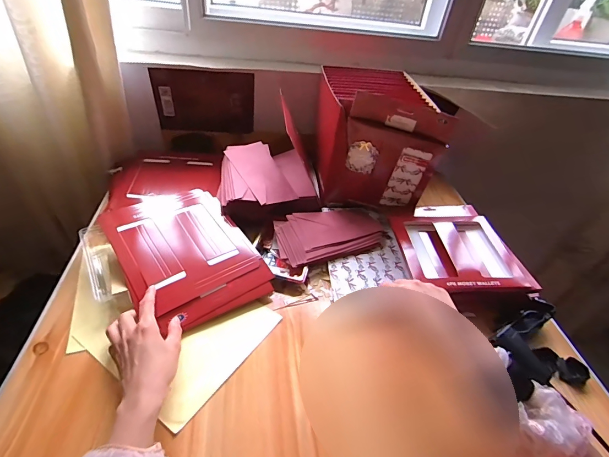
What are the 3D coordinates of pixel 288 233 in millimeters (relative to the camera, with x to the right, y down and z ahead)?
(-30, 9, 650)

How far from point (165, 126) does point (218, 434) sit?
710mm

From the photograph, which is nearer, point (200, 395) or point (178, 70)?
point (200, 395)

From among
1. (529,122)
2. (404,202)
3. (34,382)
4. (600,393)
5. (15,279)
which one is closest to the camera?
(34,382)

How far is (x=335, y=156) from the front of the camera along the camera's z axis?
2.332 ft

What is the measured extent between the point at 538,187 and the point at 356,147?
120.0 centimetres

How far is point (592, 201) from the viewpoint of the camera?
1357mm

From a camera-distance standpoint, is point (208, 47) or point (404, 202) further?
point (208, 47)

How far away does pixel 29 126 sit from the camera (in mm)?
755

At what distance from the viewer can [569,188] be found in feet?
4.517

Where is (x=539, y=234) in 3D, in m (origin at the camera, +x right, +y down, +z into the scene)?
(1.118, 0.030, 1.636)

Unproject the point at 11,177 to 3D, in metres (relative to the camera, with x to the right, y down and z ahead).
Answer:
(-0.674, -0.119, 0.792)

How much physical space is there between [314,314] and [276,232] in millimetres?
174

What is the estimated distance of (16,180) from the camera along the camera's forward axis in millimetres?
800

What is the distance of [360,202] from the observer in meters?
0.766

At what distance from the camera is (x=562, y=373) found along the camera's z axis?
53.0 cm

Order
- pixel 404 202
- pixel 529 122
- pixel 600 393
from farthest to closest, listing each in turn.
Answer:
pixel 529 122
pixel 404 202
pixel 600 393

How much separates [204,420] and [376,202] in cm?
52.9

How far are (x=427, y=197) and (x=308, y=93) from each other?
1.310 feet

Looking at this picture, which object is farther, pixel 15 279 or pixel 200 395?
pixel 15 279

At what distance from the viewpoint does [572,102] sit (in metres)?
1.075

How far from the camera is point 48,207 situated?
0.882 meters

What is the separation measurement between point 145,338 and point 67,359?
134mm
